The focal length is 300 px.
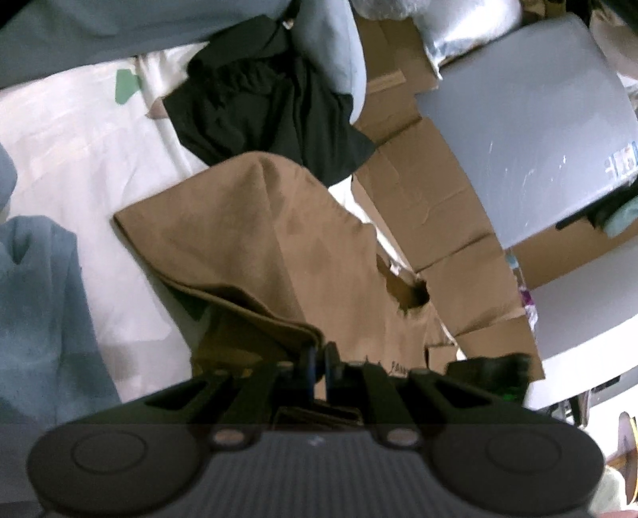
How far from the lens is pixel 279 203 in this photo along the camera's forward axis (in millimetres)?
295

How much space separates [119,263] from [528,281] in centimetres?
115.5

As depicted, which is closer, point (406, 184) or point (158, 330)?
point (158, 330)

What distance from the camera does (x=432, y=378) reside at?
3.47 inches

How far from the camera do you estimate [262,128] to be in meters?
0.295

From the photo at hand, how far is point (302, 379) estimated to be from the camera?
101 mm

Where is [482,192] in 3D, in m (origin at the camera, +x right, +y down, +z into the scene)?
(0.395, -0.207, 0.623)

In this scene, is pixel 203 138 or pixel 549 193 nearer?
pixel 203 138

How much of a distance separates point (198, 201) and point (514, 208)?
0.703m

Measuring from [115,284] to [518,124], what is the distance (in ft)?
2.588

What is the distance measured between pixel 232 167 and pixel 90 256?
144 mm

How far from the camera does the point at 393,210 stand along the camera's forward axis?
2.186ft

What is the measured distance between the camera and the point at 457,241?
0.634 m

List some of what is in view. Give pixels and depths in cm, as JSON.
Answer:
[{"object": "crumpled black garment", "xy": [263, 100], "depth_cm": 29.4}, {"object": "cardboard boxes", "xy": [431, 199], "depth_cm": 61.7}, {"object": "brown garment", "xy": [255, 235], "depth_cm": 23.3}, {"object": "white sheet", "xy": [80, 159], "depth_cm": 16.8}]

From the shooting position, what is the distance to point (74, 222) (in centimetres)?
15.7

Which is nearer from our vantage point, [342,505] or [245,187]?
[342,505]

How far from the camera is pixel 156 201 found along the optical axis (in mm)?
205

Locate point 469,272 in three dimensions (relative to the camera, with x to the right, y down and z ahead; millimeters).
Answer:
(363, -10, 656)
